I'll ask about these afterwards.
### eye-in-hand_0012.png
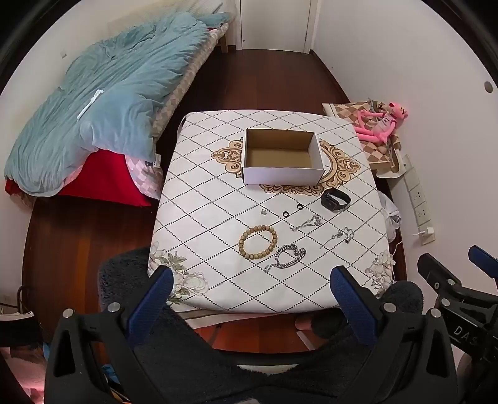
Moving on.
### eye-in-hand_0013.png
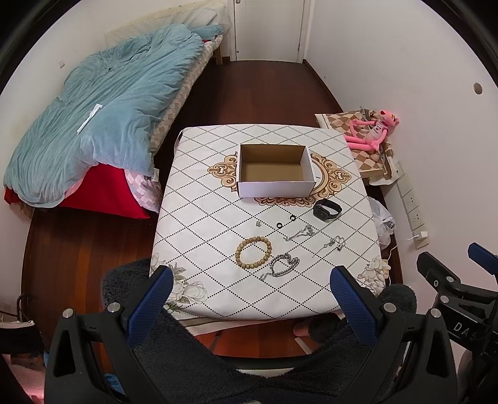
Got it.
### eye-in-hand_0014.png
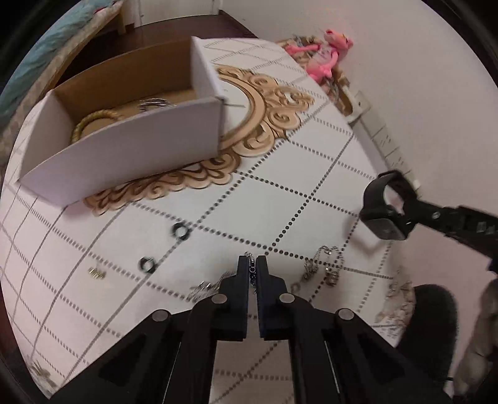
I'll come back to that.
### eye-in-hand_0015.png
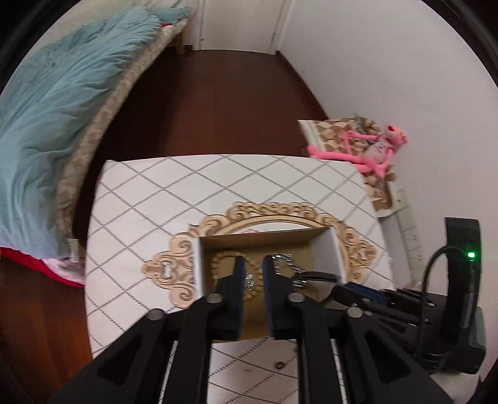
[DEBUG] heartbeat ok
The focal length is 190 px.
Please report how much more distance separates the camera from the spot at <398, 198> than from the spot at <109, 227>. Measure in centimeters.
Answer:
Around 39.6 cm deeper.
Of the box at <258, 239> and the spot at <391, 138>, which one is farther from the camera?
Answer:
The spot at <391, 138> sits farther back.
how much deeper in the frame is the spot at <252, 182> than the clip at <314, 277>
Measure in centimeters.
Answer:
Approximately 9.4 cm.
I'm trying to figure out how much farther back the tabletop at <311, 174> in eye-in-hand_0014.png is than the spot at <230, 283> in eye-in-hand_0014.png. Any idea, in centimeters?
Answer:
9.5 cm, approximately.
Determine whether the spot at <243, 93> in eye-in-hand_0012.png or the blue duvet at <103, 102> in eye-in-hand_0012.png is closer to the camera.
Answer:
The blue duvet at <103, 102> in eye-in-hand_0012.png, it seems.
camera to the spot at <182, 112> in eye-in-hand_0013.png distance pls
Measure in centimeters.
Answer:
134.4 cm.
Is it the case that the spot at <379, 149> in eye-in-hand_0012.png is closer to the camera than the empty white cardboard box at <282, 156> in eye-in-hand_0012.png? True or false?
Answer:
False.
